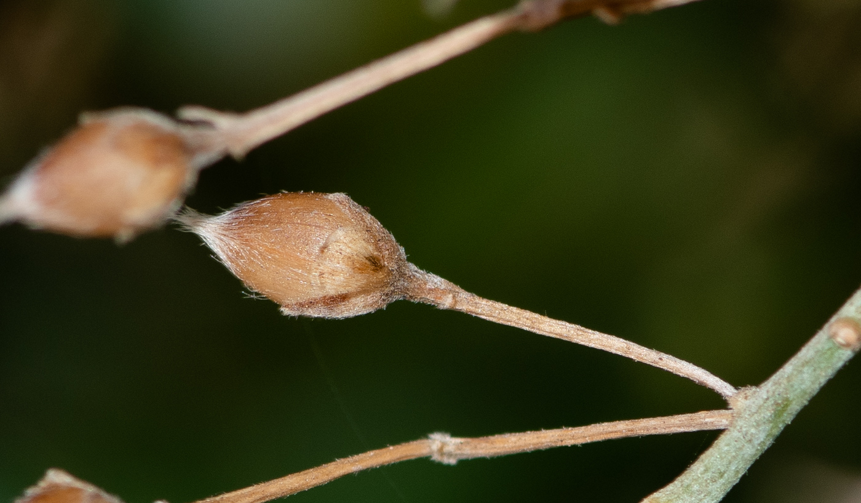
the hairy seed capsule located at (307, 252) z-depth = 36 millimetres.
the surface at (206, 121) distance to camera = 32 millimetres.
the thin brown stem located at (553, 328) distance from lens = 36 millimetres.
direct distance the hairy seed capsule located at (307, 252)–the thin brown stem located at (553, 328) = 8 millimetres.
